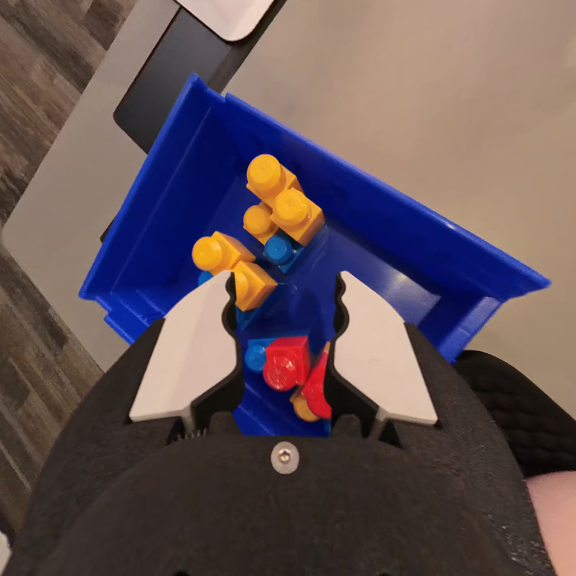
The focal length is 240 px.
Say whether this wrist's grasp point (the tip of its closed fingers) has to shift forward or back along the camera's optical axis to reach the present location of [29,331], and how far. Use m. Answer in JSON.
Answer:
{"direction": "forward", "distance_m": 1.284}

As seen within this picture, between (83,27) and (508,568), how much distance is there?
6.994 feet

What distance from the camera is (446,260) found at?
185 millimetres

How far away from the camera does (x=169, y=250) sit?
0.269 m

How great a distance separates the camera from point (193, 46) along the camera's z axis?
0.970 ft

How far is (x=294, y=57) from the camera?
26.7 cm

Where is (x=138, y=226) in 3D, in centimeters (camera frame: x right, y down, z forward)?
(-13.7, -5.6, 22.2)

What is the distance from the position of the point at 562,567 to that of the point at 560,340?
162 millimetres

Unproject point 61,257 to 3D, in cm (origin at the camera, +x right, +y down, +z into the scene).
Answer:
(-33.7, -4.5, 35.9)

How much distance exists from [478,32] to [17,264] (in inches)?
85.05

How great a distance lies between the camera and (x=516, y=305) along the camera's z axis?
0.739 ft

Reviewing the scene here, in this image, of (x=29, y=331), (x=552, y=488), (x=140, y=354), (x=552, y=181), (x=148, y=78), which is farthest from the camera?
(x=29, y=331)

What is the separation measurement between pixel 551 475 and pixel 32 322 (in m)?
2.110

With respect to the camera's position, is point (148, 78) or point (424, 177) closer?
point (424, 177)

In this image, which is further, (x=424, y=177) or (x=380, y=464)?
(x=424, y=177)

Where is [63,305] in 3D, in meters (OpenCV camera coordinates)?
(-0.335, 0.026, 0.360)

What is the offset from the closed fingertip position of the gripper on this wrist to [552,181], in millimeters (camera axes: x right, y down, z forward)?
(237, -87, 71)

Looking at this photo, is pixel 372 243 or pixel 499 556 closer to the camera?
pixel 499 556

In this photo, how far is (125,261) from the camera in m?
0.232

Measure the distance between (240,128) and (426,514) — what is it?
25.4 centimetres

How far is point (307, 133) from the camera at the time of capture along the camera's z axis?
267 millimetres

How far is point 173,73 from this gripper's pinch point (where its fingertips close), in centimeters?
33.9

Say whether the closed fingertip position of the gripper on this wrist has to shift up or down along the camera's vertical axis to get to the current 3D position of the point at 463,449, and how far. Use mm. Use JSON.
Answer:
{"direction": "down", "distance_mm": 45}

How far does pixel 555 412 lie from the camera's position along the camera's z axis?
0.680 feet

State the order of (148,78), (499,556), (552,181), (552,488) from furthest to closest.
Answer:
(148,78), (552,181), (552,488), (499,556)

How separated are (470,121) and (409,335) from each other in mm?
261

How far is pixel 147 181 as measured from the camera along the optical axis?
0.669 feet
